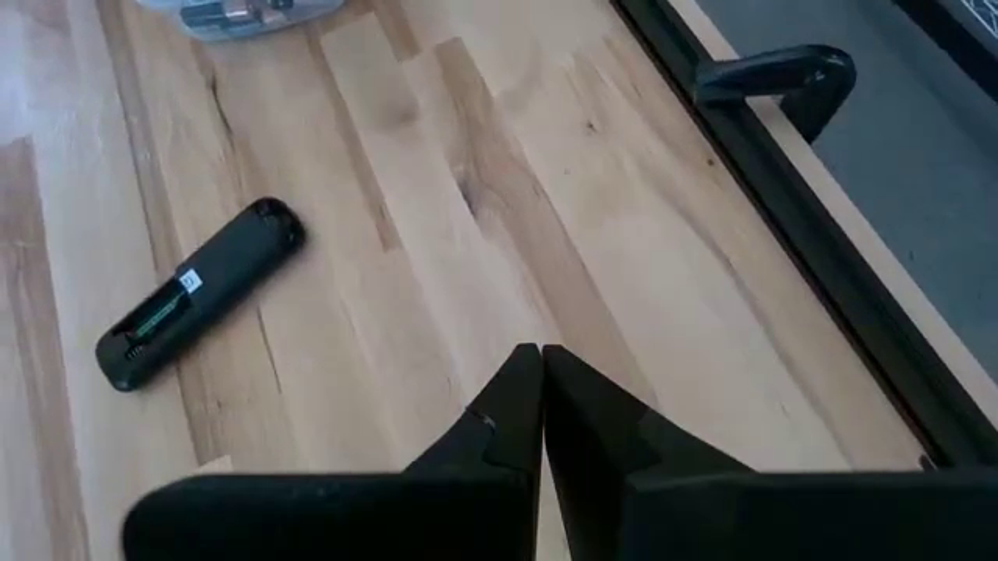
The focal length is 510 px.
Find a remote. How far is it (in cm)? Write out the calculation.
Location: (197, 296)
Opposite edges: (106, 376), (292, 210)
Apparent span = sqrt((292 - 106)^2 + (376 - 210)^2) = 249 px
Actual span: about 13.6 cm
Distance = focal length * actual span / apparent span = 510 * 13.6 / 249 = 27.9 cm
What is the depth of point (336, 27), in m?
0.350
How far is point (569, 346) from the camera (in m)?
0.263
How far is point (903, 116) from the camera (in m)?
1.062
